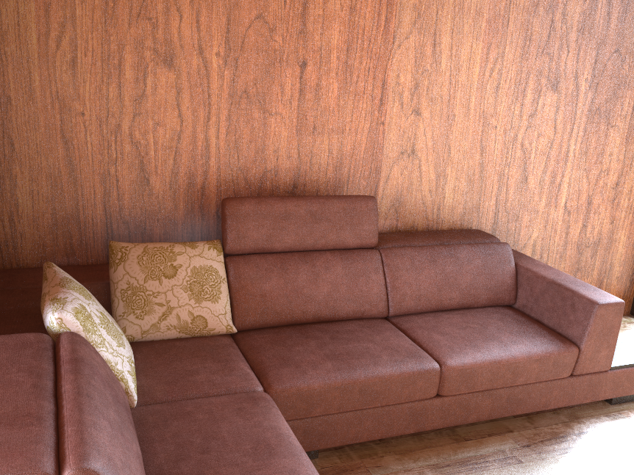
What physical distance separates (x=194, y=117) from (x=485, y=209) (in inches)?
56.5

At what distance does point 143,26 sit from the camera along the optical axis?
2.32m

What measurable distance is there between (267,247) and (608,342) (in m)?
1.36

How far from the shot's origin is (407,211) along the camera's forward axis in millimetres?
2928

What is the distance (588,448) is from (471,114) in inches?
57.7

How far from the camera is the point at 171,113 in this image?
7.98ft

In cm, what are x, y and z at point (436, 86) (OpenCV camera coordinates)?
(51, -65, 281)

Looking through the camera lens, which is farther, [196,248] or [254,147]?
[254,147]

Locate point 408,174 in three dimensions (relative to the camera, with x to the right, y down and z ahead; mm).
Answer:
(404, -278, 2877)

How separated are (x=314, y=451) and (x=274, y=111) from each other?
1289 mm

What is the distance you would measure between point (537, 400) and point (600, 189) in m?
1.38

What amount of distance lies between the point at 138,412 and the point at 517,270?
1753 millimetres

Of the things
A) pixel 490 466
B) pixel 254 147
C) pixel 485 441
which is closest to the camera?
pixel 490 466

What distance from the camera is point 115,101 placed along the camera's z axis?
2.35 meters

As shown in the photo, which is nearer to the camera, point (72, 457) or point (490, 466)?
point (72, 457)

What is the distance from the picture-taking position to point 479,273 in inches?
108

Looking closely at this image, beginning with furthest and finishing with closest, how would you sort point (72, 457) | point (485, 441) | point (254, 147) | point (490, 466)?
point (254, 147)
point (485, 441)
point (490, 466)
point (72, 457)

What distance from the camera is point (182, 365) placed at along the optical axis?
6.75 feet

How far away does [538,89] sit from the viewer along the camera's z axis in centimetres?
300

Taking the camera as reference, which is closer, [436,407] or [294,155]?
[436,407]

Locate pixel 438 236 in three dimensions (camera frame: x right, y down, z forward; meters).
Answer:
(0.53, 0.00, 2.85)

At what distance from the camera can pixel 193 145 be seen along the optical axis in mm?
2495

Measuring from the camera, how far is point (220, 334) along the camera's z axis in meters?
2.30
